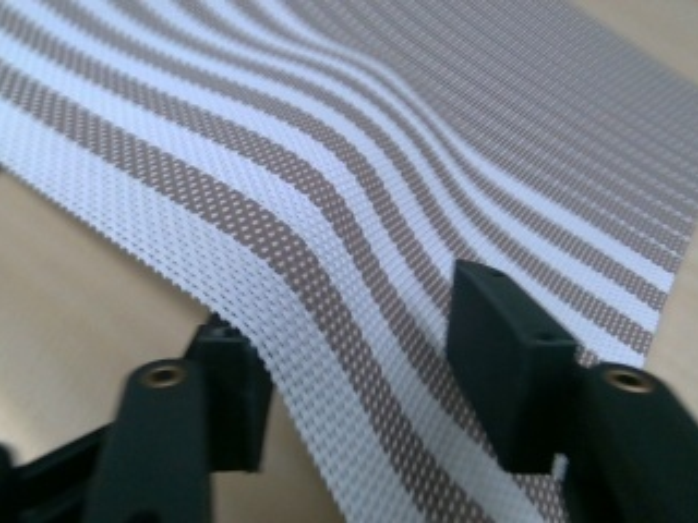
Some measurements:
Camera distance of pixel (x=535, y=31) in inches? roughly 10.2 in
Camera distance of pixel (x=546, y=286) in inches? roughly 6.6 in
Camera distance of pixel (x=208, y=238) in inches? roughly 4.2 in
